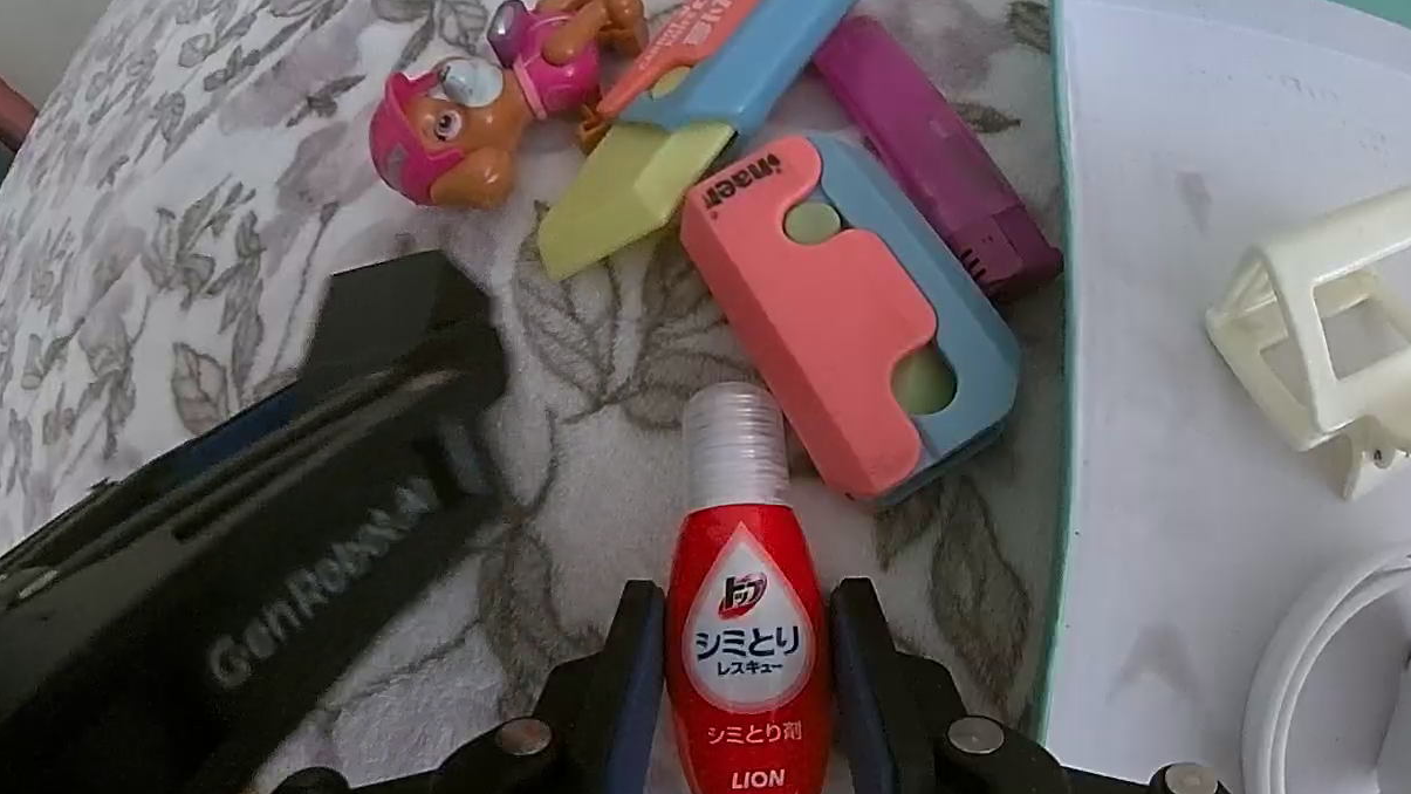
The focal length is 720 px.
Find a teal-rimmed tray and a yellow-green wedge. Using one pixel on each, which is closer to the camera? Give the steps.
Teal-rimmed tray: pixel (1145, 406), depth ~ 12.0 cm
Yellow-green wedge: pixel (629, 185), depth ~ 14.4 cm
Compare the depths: 12.0 < 14.4
Closer: teal-rimmed tray
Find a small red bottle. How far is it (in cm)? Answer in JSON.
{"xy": [746, 642], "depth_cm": 10.8}
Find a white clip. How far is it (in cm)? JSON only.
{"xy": [1349, 337], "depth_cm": 11.1}
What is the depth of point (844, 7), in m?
0.144
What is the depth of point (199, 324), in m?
0.200
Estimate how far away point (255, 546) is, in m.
0.066
